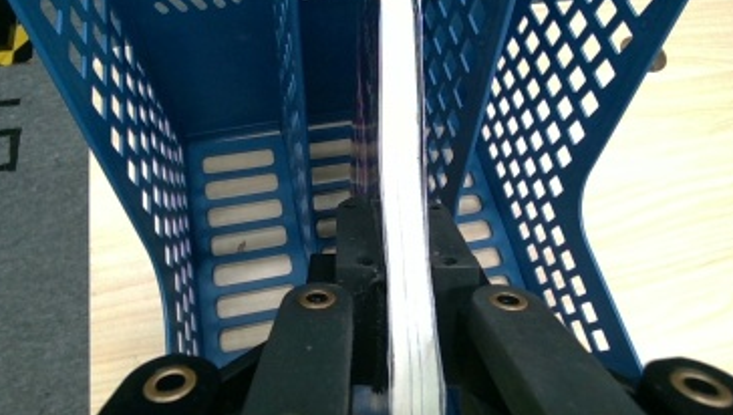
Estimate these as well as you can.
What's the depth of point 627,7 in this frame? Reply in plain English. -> Point 627,7 is at a depth of 0.218m.
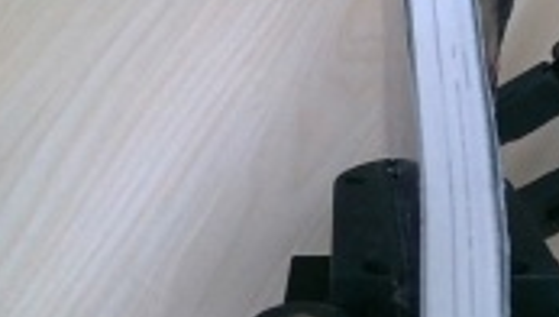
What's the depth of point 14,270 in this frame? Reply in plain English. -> Point 14,270 is at a depth of 0.338m.
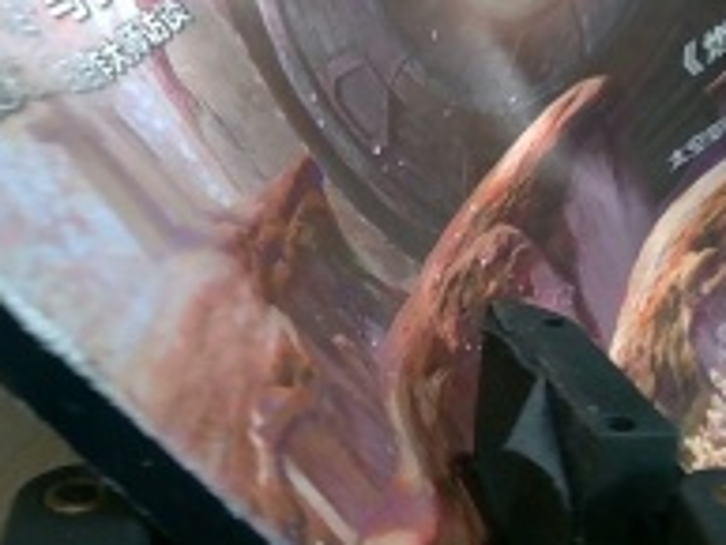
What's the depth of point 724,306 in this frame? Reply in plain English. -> Point 724,306 is at a depth of 0.168m.
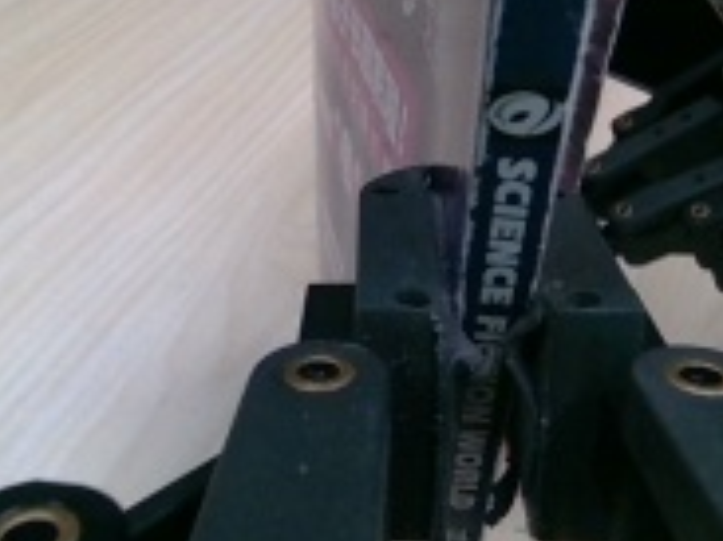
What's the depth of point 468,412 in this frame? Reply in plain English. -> Point 468,412 is at a depth of 0.089m.
